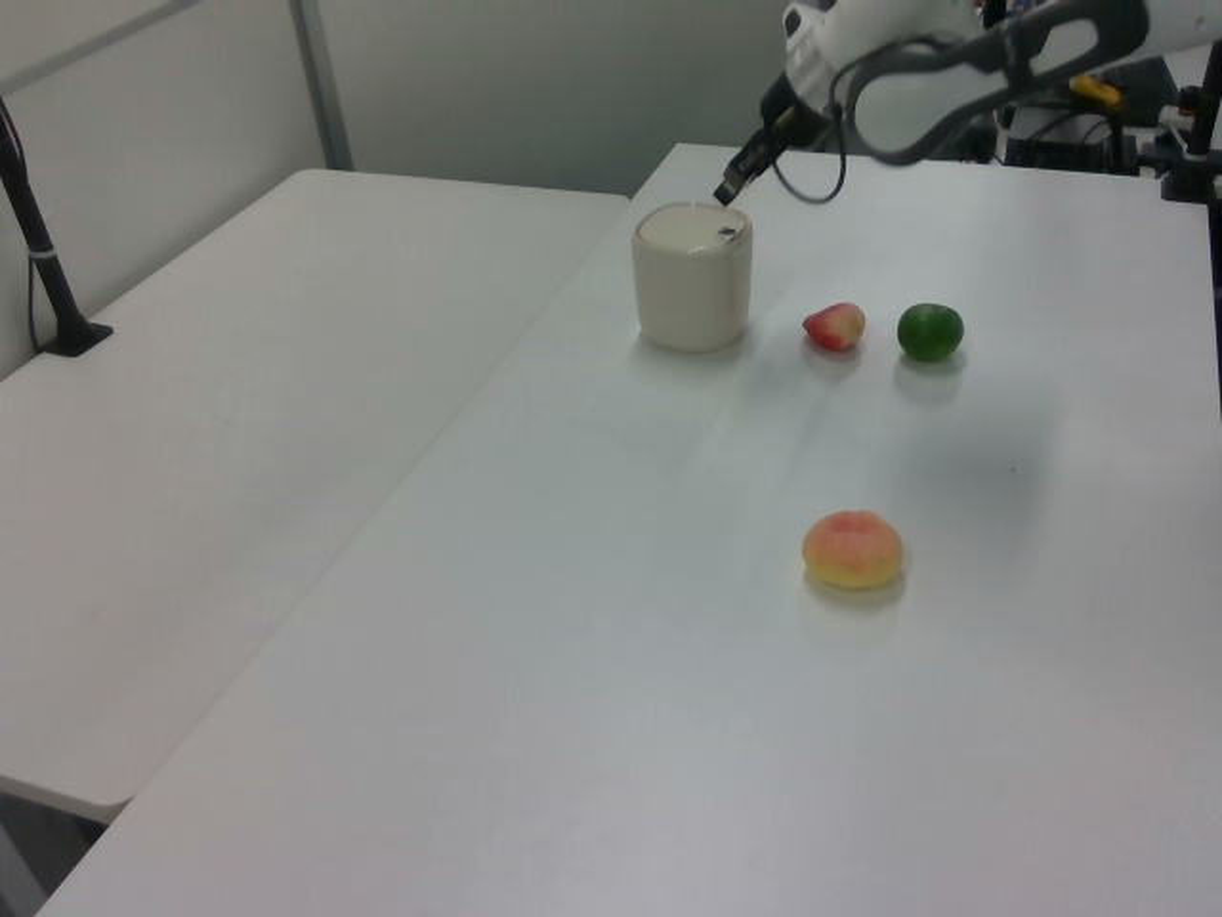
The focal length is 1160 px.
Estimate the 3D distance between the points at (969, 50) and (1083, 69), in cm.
9.3
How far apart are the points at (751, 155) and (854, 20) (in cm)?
17.9
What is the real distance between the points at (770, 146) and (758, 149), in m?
0.01
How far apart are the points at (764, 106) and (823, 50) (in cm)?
9.6
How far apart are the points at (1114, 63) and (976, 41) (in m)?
0.11
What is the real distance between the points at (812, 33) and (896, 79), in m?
0.16
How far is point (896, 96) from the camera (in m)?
1.01
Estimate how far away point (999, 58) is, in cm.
96.2
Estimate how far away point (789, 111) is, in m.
1.18
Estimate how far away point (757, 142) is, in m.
1.21
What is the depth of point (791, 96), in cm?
117.0
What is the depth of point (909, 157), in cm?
104.2
